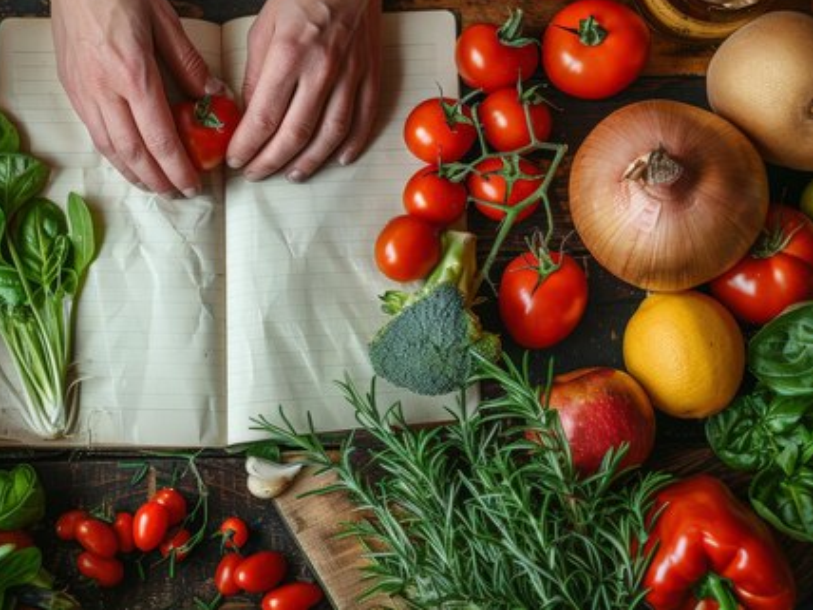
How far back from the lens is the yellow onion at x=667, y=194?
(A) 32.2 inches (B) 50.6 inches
(A)
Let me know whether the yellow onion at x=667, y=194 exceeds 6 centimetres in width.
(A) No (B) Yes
(B)
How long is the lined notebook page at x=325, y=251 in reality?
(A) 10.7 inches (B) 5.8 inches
(A)
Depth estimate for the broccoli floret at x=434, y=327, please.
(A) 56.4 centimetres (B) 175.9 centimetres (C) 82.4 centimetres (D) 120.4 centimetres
(C)
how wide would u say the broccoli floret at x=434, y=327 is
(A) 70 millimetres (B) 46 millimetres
(A)
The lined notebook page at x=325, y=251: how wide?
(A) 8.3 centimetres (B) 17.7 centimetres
(B)
